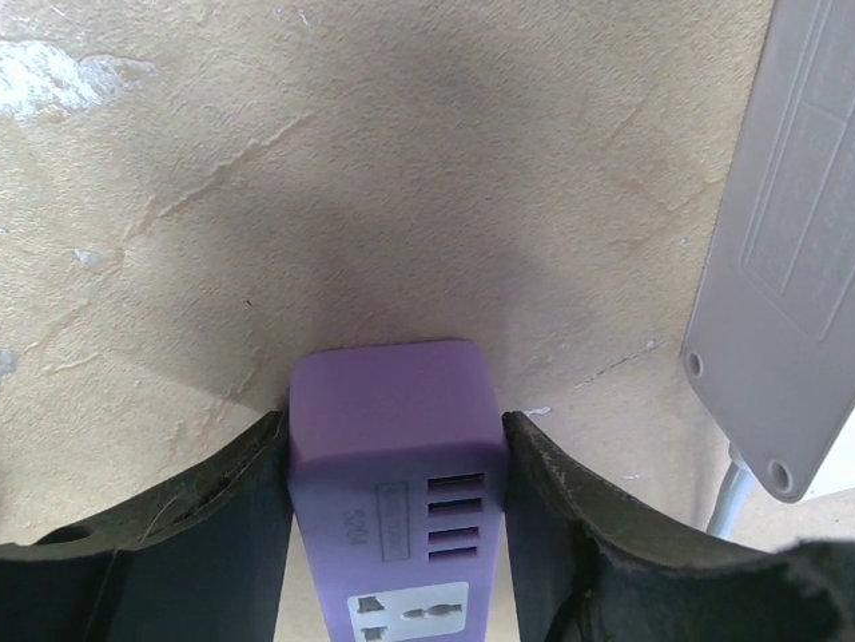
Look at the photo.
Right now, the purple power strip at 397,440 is 1.2 in from the gripper tips.
